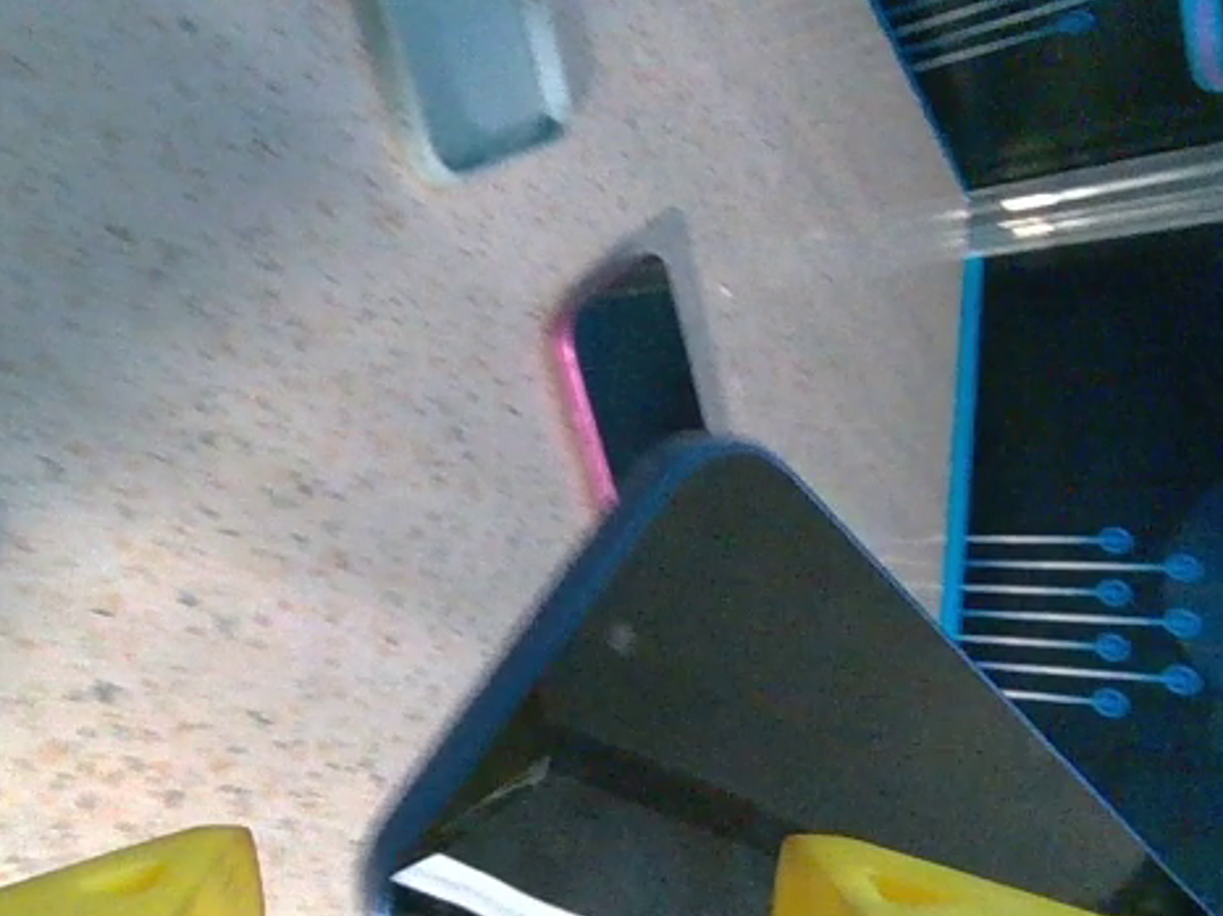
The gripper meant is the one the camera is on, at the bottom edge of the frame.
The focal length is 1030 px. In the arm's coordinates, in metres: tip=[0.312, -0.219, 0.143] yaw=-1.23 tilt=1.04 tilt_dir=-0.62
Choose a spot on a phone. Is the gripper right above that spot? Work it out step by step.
Phone: at (620, 350)
Spot straight below the gripper: (386, 858)
Gap right in the picture ≈ 0.220 m
Gap up in the picture ≈ 0.099 m
Picture right, in the arm's axes = (cos(yaw), sin(yaw)) = (cos(-1.23), sin(-1.23)) = (0.334, -0.942)
Picture up, in the arm's axes = (-sin(yaw), cos(yaw)) = (0.942, 0.334)
Move = gap right × picture right + gap up × picture up = 0.220 × (0.334, -0.942) + 0.099 × (0.942, 0.334) = (0.167, -0.174) m
New position = tip + move = (0.312, -0.219) + (0.167, -0.174) = (0.479, -0.393) m
Distance to move = √(0.167² + (-0.174)²) = 0.241 m
Lined up (within 0.02 m)? 0.241 ≥ 0.02, so no
